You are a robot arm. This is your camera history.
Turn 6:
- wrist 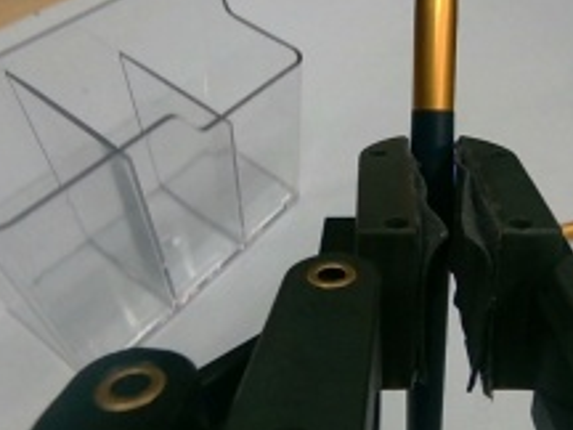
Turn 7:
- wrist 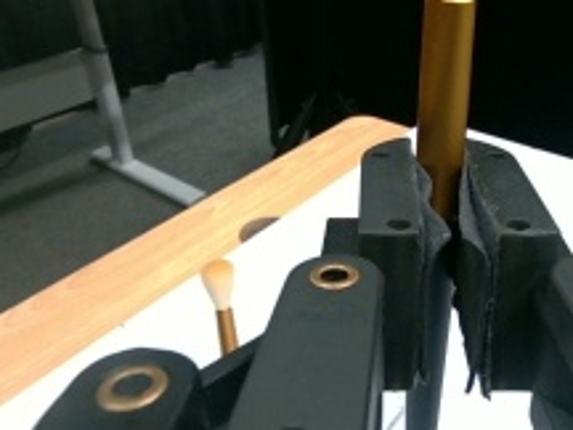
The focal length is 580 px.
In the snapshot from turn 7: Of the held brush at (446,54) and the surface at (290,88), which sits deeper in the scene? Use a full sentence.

From the camera's viewpoint, the farther of the held brush at (446,54) and the surface at (290,88) is the surface at (290,88).

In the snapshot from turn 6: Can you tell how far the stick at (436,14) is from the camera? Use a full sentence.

Seen from the camera, the stick at (436,14) lies at a depth of 8.7 centimeters.

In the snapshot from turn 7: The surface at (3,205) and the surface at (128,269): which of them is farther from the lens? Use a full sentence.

Looking at the surface at (3,205) and the surface at (128,269), the one further back is the surface at (3,205).

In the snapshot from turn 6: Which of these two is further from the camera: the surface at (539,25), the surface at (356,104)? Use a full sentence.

Of the surface at (539,25) and the surface at (356,104), the camera is farther from the surface at (539,25).

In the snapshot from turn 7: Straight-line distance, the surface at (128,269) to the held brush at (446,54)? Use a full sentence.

A string stretched from the surface at (128,269) to the held brush at (446,54) would measure 41.6 centimeters.

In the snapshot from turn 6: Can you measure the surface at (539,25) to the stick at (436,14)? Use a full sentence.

The straight-line distance between the surface at (539,25) and the stick at (436,14) is 36.2 centimeters.

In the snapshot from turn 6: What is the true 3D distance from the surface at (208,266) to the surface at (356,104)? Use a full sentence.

The real-world distance between the surface at (208,266) and the surface at (356,104) is approximately 14.0 centimeters.

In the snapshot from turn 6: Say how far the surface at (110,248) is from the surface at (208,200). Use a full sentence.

The estimated distance from the surface at (208,200) to the surface at (110,248) is 4.3 centimeters.

